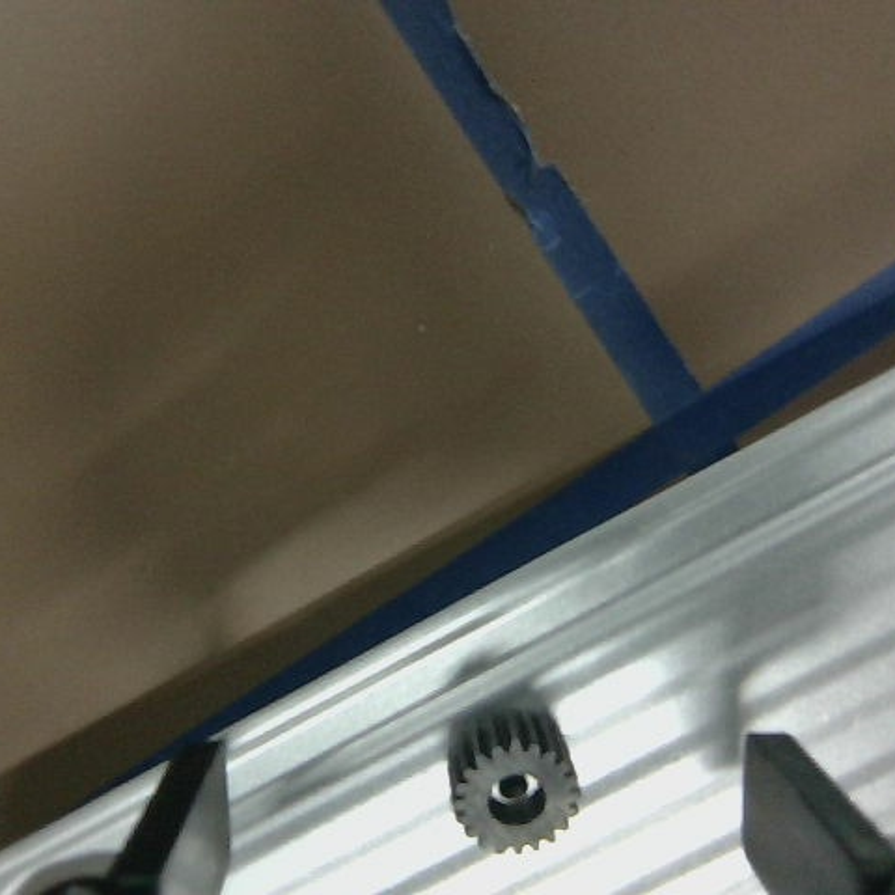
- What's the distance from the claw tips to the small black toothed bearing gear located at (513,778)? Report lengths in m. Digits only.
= 0.015
